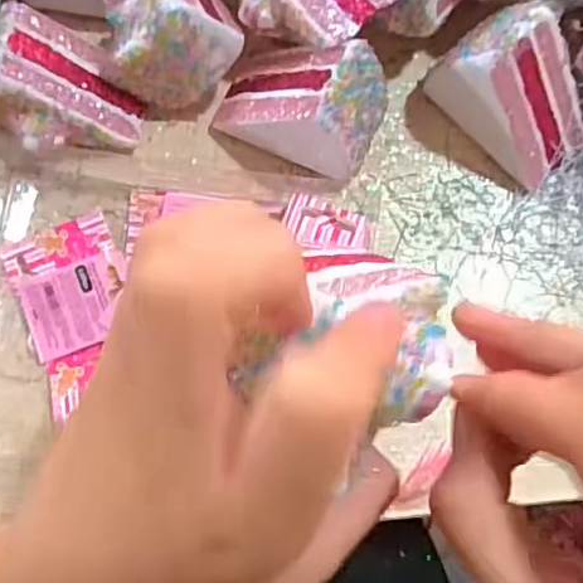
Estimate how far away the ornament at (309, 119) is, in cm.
37.3
